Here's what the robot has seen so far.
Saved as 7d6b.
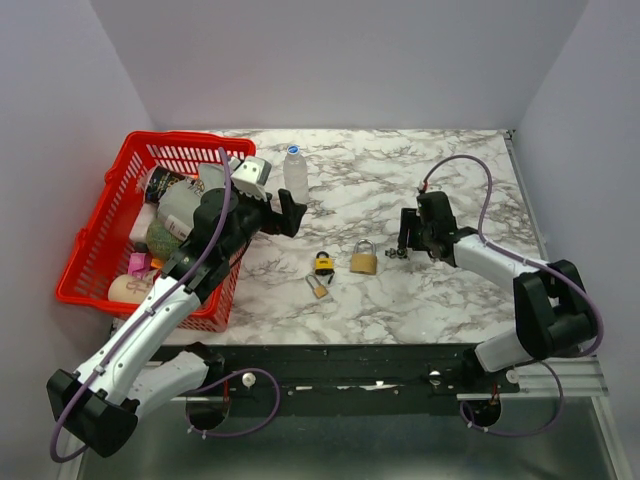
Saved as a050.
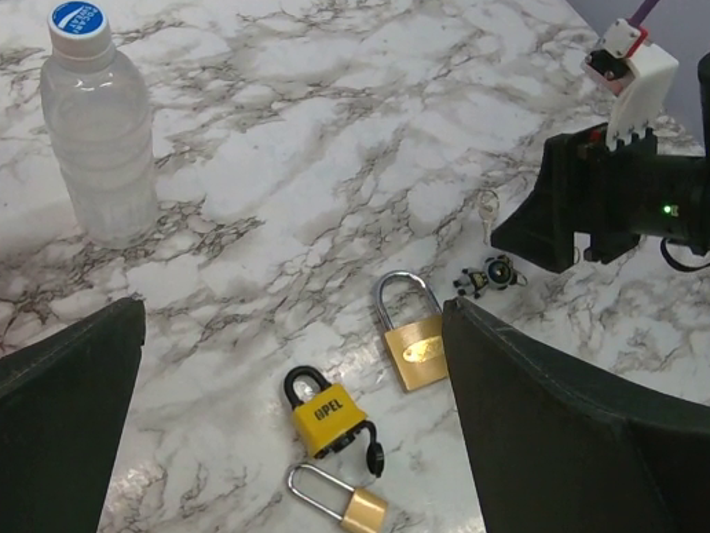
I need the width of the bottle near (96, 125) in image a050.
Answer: 6.2 cm
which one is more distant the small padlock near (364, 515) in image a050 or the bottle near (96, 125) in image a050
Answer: the small padlock
